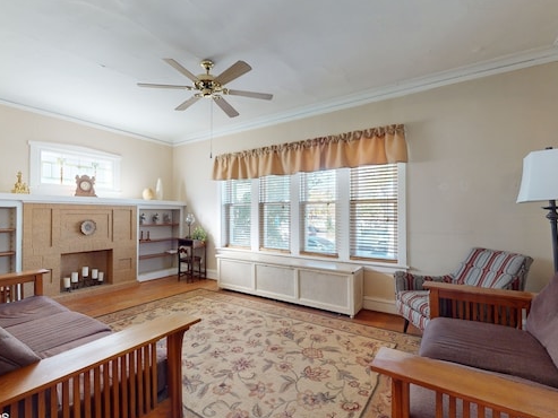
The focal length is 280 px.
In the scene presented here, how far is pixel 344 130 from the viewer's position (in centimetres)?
365

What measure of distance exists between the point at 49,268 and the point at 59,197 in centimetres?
96

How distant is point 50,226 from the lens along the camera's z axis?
375 cm

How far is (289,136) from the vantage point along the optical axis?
4.11m

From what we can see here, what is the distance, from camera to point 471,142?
2.89 metres

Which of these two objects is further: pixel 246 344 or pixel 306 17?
pixel 246 344

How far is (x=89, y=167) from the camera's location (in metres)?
4.51

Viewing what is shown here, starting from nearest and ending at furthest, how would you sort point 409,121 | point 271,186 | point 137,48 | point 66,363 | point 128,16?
point 66,363 → point 128,16 → point 137,48 → point 409,121 → point 271,186

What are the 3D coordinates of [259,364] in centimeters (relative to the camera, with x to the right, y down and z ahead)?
(-15, 122, 220)

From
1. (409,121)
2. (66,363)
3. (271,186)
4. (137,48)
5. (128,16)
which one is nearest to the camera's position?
(66,363)

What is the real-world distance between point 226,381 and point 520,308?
2083 millimetres

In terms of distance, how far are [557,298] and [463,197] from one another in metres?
1.55

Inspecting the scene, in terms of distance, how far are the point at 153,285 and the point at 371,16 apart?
181 inches

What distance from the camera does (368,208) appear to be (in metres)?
3.49

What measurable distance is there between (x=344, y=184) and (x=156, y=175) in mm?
3640

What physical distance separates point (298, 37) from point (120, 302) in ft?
12.4

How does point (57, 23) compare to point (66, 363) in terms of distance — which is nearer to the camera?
point (66, 363)

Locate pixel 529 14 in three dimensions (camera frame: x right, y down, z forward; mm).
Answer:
(1859, -1450, 2120)

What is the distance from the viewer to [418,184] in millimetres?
3147

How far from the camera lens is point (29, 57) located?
2.64 m

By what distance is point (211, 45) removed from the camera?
2465 millimetres

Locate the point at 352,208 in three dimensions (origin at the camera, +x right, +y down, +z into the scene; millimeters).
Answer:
(939, -6, 3598)

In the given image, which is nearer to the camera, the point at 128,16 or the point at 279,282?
the point at 128,16
